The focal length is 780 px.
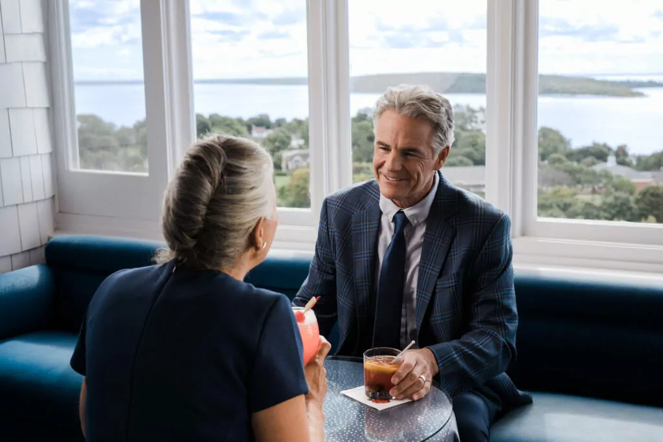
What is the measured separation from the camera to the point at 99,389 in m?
1.28

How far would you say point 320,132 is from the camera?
325cm

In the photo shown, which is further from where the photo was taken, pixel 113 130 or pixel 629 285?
pixel 113 130

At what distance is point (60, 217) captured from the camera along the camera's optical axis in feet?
13.0

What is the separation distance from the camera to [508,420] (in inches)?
88.6

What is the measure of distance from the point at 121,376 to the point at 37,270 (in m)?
2.40

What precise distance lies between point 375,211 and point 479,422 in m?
0.65

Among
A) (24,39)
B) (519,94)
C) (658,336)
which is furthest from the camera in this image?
(24,39)

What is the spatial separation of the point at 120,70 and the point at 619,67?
2.25 metres

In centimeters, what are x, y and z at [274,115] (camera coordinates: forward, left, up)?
(344, 25, 46)

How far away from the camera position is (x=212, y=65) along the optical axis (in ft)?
11.5

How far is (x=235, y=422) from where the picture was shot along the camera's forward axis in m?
1.23

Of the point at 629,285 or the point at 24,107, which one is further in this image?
the point at 24,107

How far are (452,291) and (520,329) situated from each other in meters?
0.58

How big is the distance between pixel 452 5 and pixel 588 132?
70 centimetres

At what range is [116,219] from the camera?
3.82 meters

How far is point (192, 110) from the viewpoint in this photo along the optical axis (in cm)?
358

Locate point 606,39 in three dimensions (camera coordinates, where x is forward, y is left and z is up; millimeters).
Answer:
(2768, -969, 642)

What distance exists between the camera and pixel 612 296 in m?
2.46

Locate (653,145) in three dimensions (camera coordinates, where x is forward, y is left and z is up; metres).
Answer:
(2.75, -1.13, 0.27)

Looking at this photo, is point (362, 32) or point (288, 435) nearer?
point (288, 435)

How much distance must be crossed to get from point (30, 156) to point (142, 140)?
537 mm

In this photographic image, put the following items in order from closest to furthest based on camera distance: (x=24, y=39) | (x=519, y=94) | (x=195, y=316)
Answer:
(x=195, y=316) → (x=519, y=94) → (x=24, y=39)
